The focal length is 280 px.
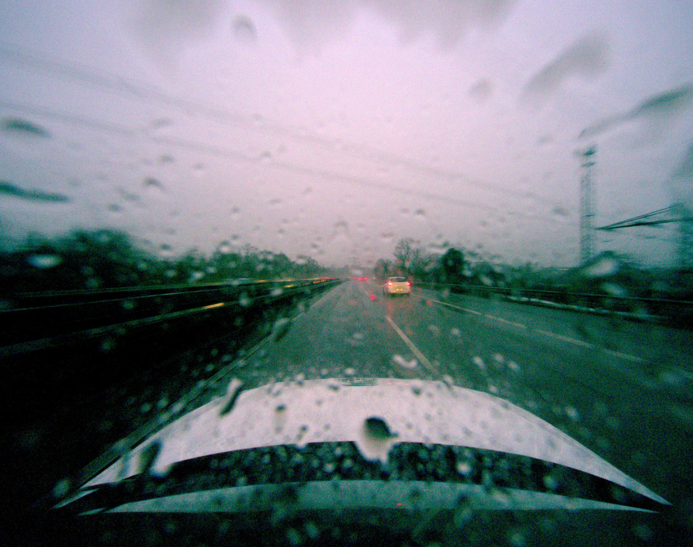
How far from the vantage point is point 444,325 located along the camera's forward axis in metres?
7.96

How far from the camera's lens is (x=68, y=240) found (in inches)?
946

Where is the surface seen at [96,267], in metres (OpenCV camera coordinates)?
(-21.08, -0.52, 23.74)

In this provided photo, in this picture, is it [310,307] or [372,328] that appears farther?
[310,307]

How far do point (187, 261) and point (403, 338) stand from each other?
36.6 meters

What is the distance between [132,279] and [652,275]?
3604cm

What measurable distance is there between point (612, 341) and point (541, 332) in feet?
4.36

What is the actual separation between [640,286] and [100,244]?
36.1 metres

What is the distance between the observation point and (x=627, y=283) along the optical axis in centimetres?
1206

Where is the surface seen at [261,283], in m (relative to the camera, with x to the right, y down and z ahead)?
(-4.26, 0.48, 13.95)

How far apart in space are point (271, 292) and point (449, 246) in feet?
90.8

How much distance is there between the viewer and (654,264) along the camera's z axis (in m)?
11.9

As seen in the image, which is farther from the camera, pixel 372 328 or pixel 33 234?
pixel 33 234

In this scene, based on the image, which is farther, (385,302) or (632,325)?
(385,302)

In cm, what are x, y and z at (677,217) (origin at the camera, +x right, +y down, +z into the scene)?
(3655, -611, 2988)

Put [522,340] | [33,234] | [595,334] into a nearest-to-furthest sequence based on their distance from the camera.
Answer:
[522,340] < [595,334] < [33,234]

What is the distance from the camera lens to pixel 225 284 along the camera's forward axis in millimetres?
10063

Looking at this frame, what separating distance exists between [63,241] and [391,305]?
27.9 metres

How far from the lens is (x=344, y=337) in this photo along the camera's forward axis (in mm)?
6992

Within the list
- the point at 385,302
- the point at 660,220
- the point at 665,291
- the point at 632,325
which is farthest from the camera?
the point at 660,220

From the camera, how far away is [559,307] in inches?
479

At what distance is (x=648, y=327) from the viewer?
25.0ft

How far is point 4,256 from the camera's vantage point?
17373 mm
